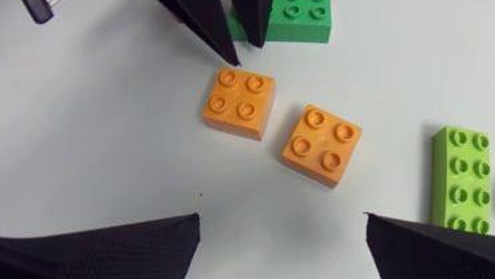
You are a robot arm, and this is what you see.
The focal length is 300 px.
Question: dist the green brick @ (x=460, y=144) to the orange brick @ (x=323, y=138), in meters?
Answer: 0.077

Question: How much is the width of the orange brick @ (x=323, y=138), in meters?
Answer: 0.031

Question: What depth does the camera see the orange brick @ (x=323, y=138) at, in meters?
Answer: 0.151

